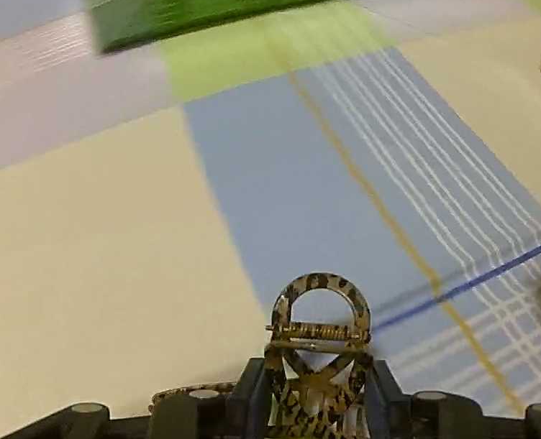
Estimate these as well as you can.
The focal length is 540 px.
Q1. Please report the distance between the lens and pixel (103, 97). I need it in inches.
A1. Somewhere near 12.6 in.

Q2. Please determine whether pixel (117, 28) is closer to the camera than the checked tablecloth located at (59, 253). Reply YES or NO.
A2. NO.

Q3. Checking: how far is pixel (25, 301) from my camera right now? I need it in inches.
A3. Roughly 8.9 in.

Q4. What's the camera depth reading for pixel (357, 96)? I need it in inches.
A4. The camera is 12.0 in from pixel (357, 96).

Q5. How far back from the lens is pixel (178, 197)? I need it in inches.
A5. 10.2 in.

